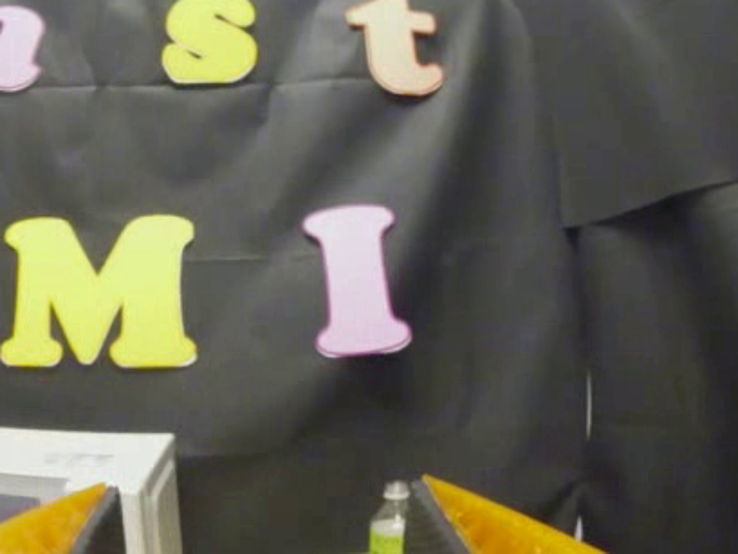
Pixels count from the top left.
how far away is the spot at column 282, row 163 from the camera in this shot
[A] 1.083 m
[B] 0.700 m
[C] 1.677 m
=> [A] 1.083 m
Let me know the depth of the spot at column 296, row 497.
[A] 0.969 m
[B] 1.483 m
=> [A] 0.969 m
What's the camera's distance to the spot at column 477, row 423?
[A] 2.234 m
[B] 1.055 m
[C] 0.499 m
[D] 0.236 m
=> [B] 1.055 m
